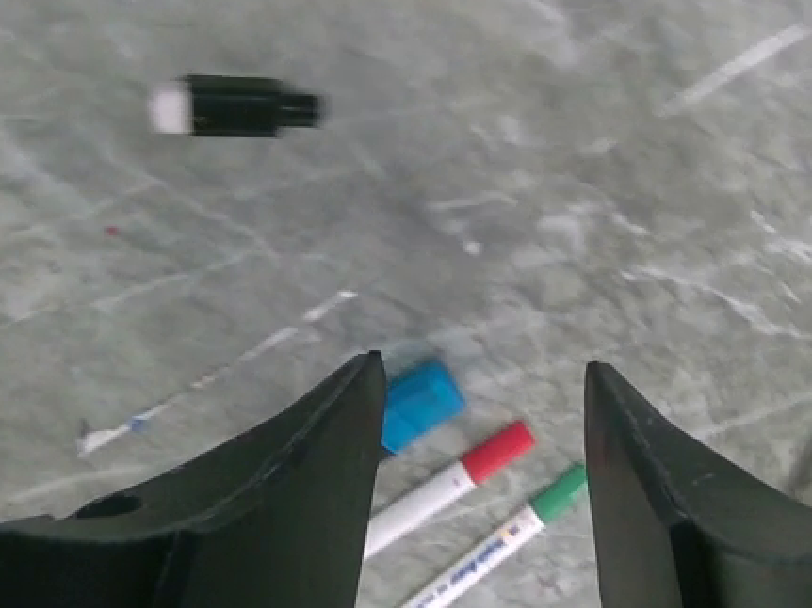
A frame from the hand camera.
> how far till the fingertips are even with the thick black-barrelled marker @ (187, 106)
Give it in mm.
about 72 millimeters
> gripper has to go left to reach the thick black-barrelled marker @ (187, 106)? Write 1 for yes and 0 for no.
1
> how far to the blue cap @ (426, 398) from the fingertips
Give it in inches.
about 4.7 inches
